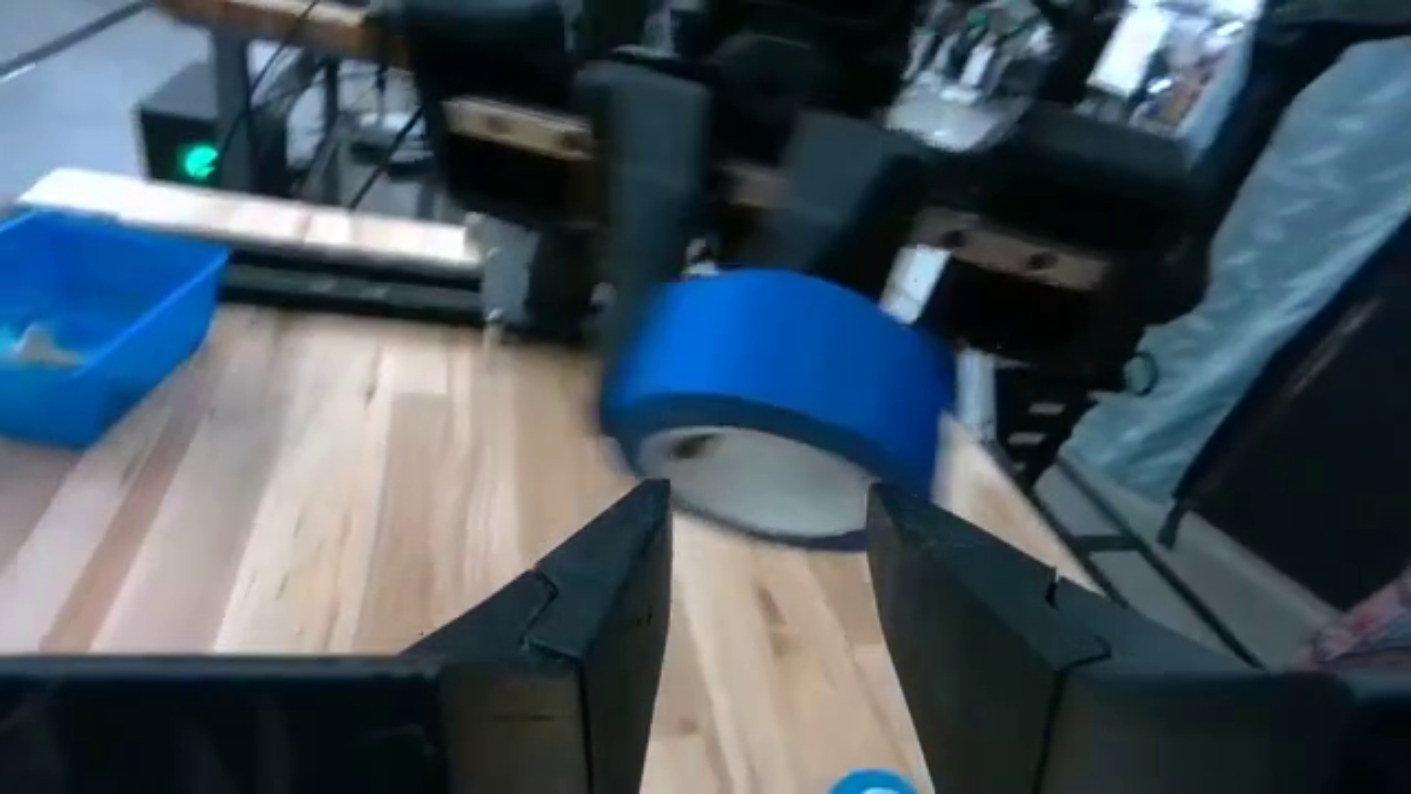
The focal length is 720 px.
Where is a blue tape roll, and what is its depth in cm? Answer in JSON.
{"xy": [777, 393], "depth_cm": 11.2}
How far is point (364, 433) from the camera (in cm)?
44.3
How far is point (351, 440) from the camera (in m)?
0.434
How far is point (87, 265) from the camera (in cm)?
44.7
